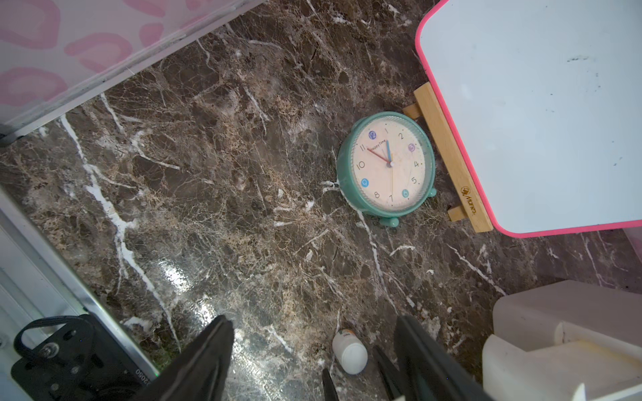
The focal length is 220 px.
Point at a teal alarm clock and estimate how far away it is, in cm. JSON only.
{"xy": [386, 155], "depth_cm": 28.4}
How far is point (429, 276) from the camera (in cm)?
32.4
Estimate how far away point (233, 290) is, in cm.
26.2
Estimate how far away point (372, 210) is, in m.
0.27
